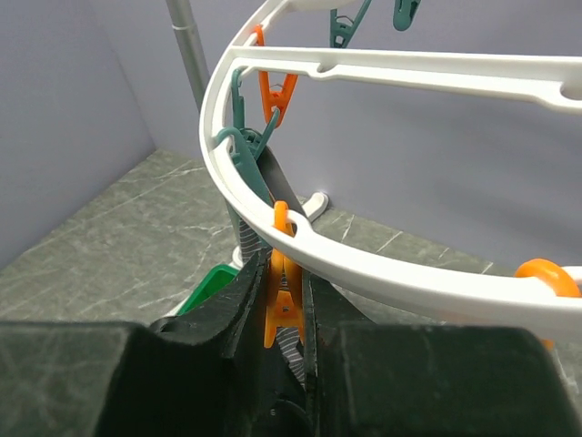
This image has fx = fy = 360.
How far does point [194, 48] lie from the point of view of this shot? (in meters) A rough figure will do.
0.34m
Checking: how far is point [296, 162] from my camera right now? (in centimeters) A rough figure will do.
67cm
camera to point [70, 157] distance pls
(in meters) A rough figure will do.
0.74m
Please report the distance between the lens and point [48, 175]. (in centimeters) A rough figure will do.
71cm
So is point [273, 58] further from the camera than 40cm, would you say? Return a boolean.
False
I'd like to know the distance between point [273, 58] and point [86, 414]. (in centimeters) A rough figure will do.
20cm
